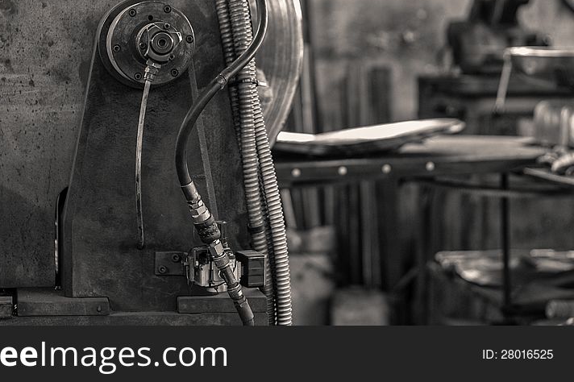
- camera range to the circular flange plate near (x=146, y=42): 8.1 feet
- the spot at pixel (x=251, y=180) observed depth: 8.5 feet
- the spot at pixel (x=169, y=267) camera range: 8.3 feet
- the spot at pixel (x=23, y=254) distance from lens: 8.5 feet
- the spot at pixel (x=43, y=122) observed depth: 8.4 feet
